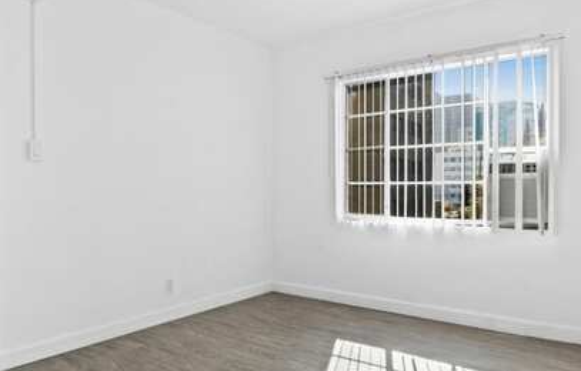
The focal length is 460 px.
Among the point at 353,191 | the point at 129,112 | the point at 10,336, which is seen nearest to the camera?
the point at 10,336

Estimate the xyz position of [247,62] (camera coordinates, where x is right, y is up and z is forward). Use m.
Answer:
(-0.43, 1.25, 4.70)

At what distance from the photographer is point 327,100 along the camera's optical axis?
14.9 feet

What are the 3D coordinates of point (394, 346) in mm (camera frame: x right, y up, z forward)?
(748, -1148, 3235)

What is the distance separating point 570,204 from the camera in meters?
3.17

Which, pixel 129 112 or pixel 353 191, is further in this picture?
pixel 353 191

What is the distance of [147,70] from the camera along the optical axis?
3.77 m

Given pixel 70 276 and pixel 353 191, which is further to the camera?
pixel 353 191

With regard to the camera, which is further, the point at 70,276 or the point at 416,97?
the point at 416,97

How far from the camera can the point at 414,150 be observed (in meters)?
3.94

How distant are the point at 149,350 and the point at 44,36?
2.23m

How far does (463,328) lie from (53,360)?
294cm

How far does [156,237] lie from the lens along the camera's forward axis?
12.7 feet

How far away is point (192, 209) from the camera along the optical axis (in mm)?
4159

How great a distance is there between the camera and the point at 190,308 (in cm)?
408

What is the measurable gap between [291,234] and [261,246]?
1.12ft

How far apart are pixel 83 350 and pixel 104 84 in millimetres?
1898

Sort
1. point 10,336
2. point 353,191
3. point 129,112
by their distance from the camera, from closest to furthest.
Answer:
point 10,336 < point 129,112 < point 353,191

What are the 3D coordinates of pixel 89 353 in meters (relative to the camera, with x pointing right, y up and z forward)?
(-1.36, -1.14, 3.19)

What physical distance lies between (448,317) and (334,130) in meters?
1.99

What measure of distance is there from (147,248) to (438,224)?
2400mm

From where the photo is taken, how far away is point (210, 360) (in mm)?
3032

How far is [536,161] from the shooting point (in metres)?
3.27
